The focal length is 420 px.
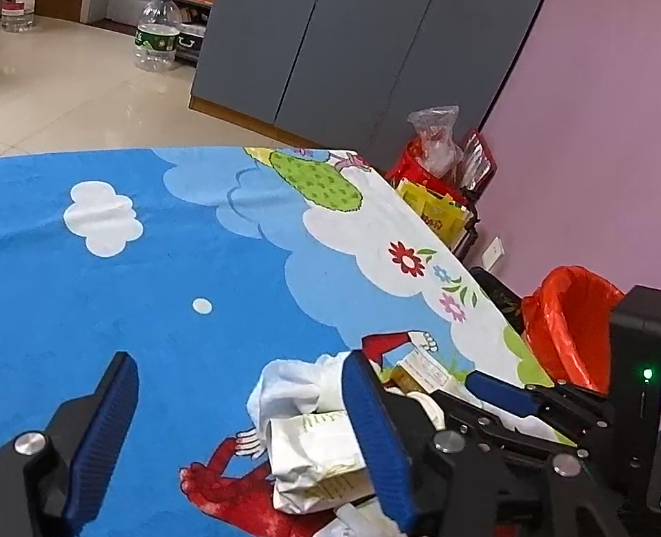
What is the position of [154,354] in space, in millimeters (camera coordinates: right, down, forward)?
(-100, 51, 225)

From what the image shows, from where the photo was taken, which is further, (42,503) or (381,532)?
(381,532)

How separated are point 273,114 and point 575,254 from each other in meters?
1.34

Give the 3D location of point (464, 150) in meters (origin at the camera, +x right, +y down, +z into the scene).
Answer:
(0.570, -0.474, 1.655)

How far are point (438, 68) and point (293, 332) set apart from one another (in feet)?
5.09

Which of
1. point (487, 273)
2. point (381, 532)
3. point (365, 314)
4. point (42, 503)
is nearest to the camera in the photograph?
point (42, 503)

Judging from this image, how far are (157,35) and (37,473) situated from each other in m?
2.30

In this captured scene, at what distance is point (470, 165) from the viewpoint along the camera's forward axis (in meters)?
1.55

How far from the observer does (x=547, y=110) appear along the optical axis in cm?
113.7

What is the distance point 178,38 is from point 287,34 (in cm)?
83.2

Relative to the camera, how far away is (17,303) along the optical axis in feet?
0.66

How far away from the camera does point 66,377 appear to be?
190mm

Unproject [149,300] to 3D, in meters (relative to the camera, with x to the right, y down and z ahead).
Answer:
(-0.113, 0.021, 0.249)

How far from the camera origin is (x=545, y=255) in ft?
3.15

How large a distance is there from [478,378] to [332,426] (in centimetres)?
13.2

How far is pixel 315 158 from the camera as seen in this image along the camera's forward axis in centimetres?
46.6

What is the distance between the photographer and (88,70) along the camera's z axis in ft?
5.70

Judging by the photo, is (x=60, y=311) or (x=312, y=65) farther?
(x=312, y=65)

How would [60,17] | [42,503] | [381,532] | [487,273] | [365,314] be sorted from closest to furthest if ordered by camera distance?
[42,503]
[381,532]
[365,314]
[487,273]
[60,17]

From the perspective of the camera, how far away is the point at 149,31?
1.79 metres

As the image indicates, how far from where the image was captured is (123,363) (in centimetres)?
10.3
